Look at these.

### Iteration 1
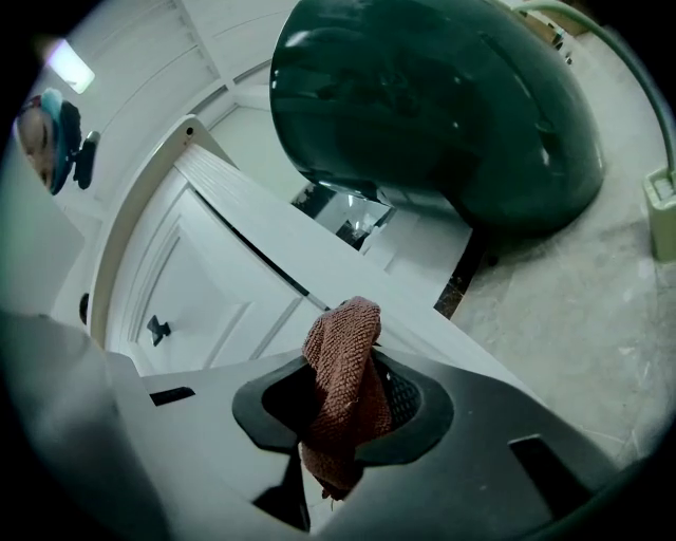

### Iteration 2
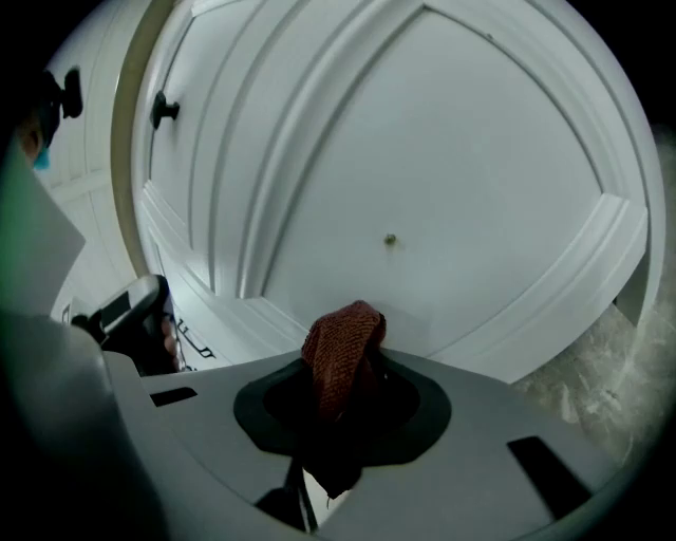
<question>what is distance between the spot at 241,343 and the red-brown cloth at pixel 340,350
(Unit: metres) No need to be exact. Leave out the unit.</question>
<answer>0.17</answer>
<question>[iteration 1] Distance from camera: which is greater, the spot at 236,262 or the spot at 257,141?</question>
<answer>spot at 257,141</answer>
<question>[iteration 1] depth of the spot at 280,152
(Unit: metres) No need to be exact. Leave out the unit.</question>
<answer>0.93</answer>
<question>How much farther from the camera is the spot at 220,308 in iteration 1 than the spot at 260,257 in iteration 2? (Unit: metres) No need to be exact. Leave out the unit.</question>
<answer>0.04</answer>
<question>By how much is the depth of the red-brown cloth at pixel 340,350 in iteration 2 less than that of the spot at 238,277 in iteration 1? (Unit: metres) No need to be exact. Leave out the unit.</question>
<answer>0.06</answer>
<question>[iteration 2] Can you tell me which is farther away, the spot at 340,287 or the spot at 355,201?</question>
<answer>spot at 340,287</answer>
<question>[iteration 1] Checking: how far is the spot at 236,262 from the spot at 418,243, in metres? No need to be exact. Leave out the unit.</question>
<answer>0.62</answer>
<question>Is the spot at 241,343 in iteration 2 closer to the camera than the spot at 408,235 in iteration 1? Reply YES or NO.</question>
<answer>YES</answer>
